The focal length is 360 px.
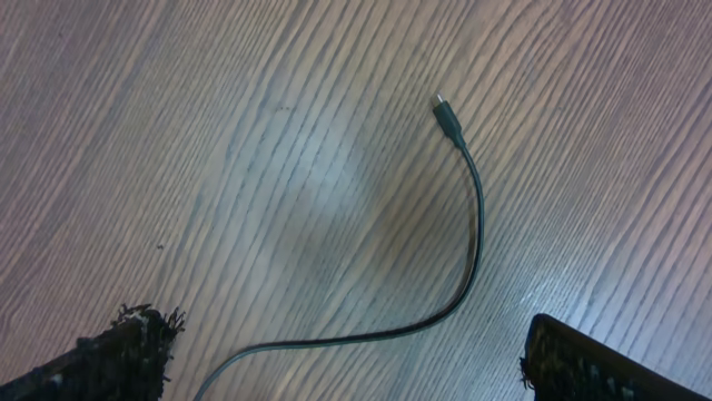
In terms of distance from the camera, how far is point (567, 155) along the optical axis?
261 millimetres

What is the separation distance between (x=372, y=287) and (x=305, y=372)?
0.081 meters

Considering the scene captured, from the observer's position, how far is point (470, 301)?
0.872 ft

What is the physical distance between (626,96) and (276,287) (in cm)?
29.1

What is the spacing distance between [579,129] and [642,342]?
0.164 meters

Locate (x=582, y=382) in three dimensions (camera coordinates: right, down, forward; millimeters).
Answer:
(48, 38, 74)

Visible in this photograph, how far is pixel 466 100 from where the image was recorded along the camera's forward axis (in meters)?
0.261

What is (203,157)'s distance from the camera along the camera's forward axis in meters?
0.266

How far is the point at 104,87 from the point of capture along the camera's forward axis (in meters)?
0.265

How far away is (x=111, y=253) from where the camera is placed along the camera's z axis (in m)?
0.269

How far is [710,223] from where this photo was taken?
0.856ft

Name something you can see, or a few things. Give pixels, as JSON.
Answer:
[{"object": "cable", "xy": [478, 245]}]

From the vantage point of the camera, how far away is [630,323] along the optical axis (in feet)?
0.867

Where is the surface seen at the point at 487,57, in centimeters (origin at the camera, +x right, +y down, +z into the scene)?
(9.8, -10.2, 26.0)

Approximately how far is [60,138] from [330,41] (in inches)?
8.43
